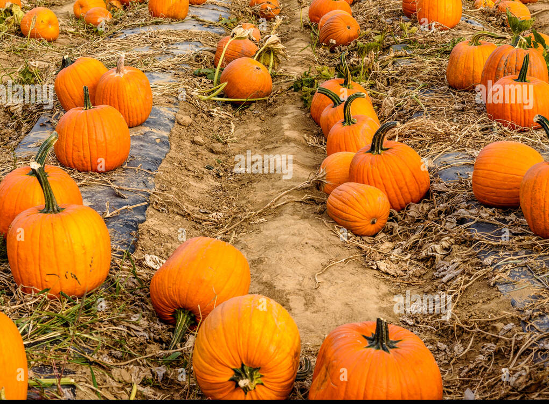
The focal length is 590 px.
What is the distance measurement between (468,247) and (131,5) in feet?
25.0

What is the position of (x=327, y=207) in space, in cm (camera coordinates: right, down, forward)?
(43, 5, 476)

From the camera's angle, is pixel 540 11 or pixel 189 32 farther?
pixel 540 11

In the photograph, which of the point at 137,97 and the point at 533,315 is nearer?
the point at 533,315

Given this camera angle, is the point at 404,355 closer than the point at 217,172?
Yes

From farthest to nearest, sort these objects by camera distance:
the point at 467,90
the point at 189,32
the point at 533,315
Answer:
the point at 189,32 → the point at 467,90 → the point at 533,315

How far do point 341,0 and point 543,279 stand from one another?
6750 mm

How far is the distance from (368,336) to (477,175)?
2120mm

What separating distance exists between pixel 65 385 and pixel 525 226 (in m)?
3.15

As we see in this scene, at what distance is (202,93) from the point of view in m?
6.95

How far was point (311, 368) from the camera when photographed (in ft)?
10.4

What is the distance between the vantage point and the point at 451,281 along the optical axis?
13.0ft

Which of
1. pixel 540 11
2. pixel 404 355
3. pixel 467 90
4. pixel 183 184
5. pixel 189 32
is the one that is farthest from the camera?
pixel 540 11

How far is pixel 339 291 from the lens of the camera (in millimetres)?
4062

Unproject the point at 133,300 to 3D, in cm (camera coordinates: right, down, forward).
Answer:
(-85, 59, 354)

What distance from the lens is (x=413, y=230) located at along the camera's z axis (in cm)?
466

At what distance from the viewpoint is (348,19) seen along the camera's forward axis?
8.21 metres

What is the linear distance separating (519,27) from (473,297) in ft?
12.2

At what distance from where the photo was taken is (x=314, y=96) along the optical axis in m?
6.50

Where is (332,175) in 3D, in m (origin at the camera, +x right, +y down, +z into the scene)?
(0.49, -0.23, 4.98)

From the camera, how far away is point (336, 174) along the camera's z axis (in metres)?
4.96

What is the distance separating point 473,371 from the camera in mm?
3185

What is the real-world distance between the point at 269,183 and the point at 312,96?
174cm
